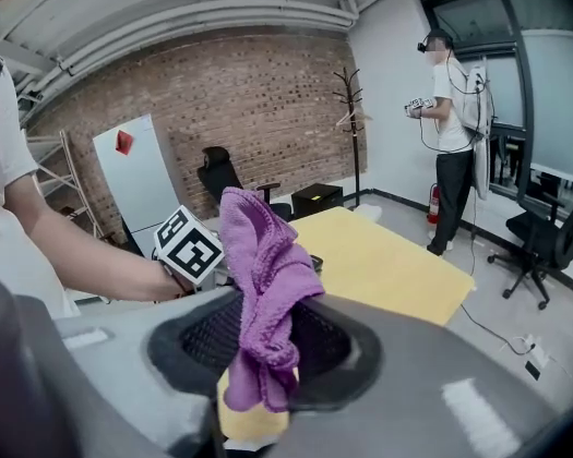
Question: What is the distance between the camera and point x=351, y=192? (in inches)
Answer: 100.8 inches.

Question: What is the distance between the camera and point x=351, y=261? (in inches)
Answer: 18.6 inches.

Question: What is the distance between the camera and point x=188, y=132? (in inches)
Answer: 54.7 inches.

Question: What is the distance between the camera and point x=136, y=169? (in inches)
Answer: 35.1 inches.

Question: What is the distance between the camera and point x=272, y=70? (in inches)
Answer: 55.2 inches.

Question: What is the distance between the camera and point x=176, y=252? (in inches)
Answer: 7.0 inches.

